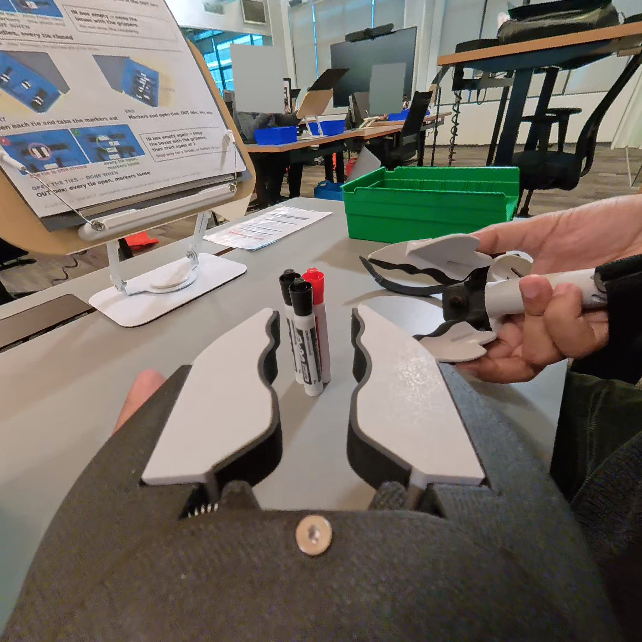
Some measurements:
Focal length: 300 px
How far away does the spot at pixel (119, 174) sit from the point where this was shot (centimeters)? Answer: Roughly 35.4 cm.
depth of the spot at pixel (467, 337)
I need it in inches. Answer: Roughly 9.1 in.
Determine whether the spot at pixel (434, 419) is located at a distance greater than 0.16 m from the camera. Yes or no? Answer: No.
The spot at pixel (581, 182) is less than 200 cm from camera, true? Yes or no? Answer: No.
